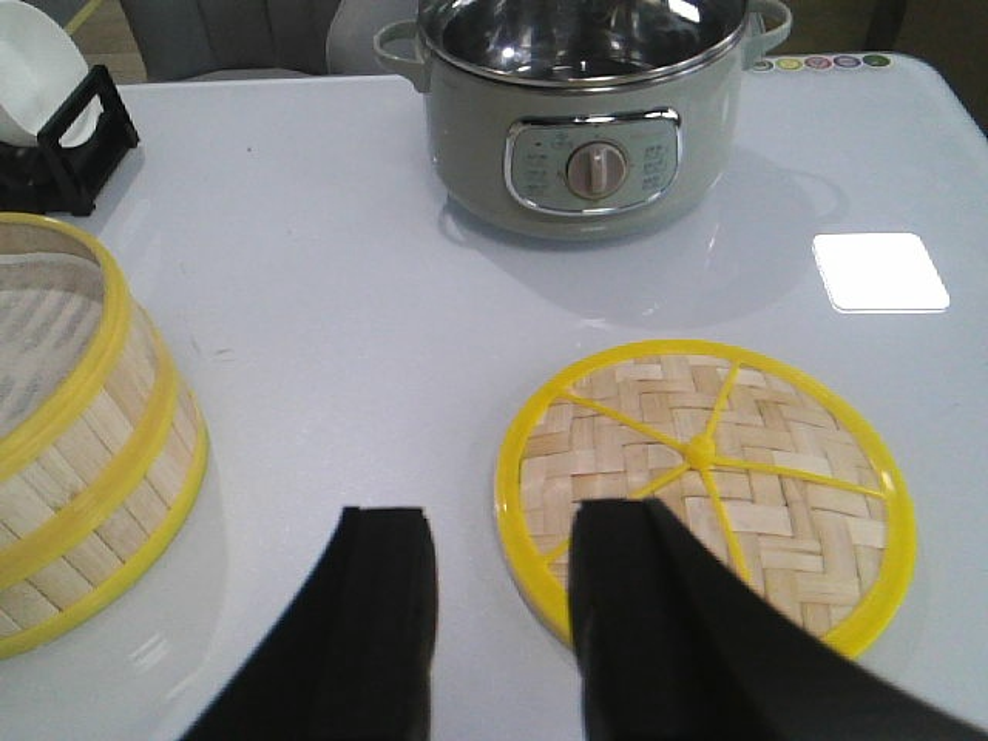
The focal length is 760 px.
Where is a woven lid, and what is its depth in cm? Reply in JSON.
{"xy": [777, 474], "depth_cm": 40.1}
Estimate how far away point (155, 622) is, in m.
0.40
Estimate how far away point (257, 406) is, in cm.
50.0
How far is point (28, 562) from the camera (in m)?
0.36
